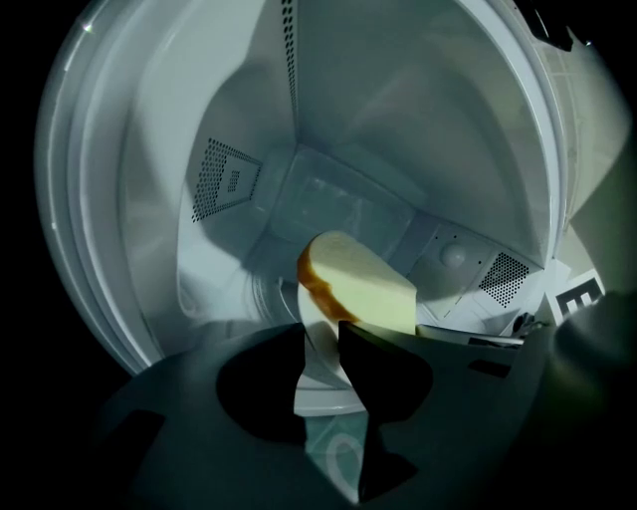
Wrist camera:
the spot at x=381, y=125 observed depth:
11.5 cm.
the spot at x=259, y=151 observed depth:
14.3 cm.
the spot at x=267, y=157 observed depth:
17.2 cm.
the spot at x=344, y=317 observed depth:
10.7 cm.
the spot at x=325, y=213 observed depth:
28.8 cm.
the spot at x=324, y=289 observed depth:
11.2 cm.
